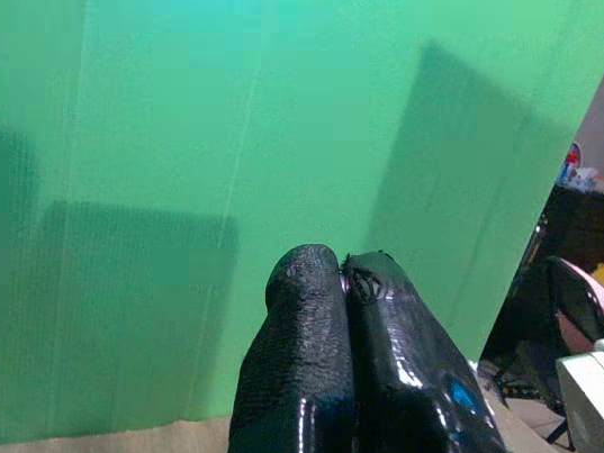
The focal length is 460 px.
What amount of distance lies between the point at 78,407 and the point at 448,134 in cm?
36.7

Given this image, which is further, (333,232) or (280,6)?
(333,232)

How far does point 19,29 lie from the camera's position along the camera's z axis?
23.3cm

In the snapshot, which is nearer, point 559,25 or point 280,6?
point 280,6

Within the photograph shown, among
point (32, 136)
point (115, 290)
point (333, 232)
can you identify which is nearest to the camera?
point (32, 136)

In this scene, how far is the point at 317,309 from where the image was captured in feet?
0.229

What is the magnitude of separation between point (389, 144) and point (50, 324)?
0.281 m

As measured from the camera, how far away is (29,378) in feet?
1.016

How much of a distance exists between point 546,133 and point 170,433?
45.1 centimetres

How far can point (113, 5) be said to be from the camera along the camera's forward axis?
0.812ft

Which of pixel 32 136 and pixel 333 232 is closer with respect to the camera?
pixel 32 136

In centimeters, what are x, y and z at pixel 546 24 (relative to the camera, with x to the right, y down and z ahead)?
(21.5, -17.9, 40.6)

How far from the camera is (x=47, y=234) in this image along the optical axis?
10.98 inches

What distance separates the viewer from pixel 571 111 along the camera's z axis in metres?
0.465

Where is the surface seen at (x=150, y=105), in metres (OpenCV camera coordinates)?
(-0.091, -0.073, 0.276)

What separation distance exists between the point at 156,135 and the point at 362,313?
24.6 cm

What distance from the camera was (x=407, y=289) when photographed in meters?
0.075

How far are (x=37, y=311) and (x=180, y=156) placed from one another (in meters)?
0.136

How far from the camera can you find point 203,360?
37.2 centimetres

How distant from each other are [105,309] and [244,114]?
6.47 inches

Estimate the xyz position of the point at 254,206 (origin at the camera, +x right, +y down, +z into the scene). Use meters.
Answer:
(-0.035, -0.015, 0.338)

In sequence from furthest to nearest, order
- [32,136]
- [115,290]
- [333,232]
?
[333,232]
[115,290]
[32,136]

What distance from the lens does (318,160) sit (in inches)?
13.71
